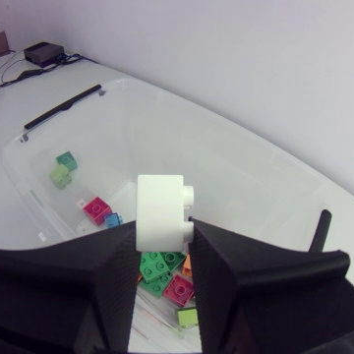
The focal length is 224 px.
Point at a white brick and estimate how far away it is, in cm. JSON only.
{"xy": [159, 210], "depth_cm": 9.3}
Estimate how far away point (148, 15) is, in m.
0.494
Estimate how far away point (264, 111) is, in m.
0.459
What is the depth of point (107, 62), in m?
0.715
